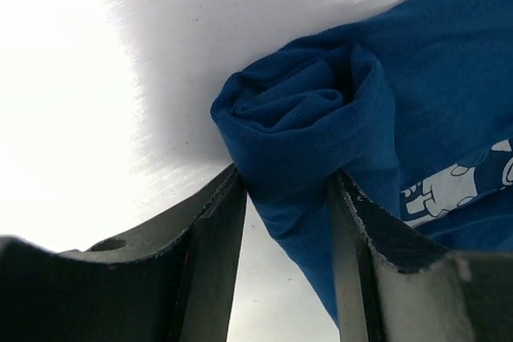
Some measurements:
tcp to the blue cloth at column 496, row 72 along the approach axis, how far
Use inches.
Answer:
1.4 in
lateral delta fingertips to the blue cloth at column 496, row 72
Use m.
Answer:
right: 0.081 m
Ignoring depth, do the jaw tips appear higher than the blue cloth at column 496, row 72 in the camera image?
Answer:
no
